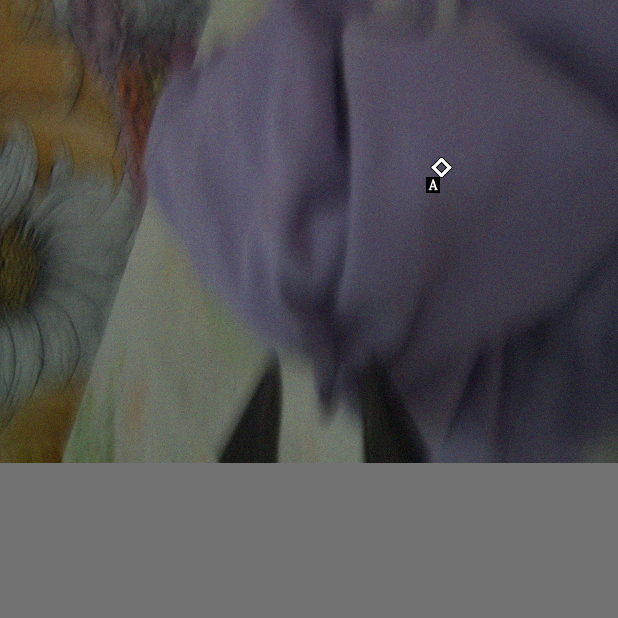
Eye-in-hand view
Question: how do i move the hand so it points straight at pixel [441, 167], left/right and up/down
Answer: Right: 1.3 inches / up: 2.2 inches

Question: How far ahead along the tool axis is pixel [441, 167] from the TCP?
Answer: 0.6 inches

